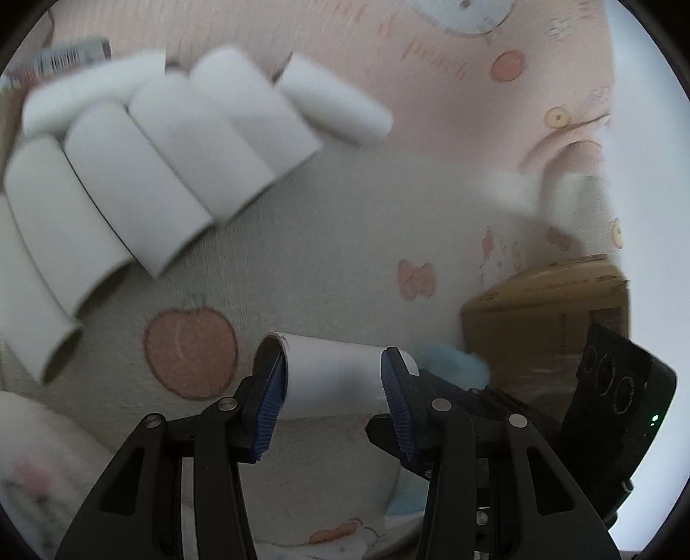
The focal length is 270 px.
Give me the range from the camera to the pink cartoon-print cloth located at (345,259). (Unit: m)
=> 0.197 m.
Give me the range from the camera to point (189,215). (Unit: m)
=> 0.103 m.
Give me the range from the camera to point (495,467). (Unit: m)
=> 0.057 m.
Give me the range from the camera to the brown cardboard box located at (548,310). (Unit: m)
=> 0.196 m.
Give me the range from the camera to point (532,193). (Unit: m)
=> 0.420 m.
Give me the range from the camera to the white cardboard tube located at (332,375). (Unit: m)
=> 0.119 m.
